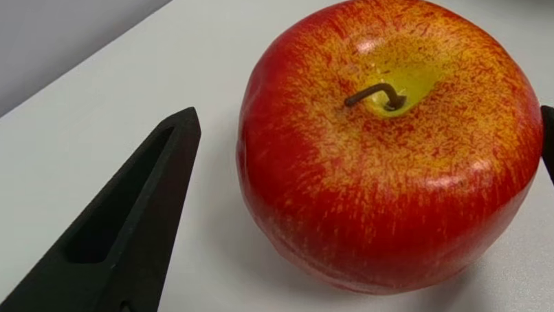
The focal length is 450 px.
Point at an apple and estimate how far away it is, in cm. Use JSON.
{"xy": [392, 125], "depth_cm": 10.1}
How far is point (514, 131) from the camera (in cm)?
10.1
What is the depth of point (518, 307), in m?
0.146
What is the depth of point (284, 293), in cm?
15.4
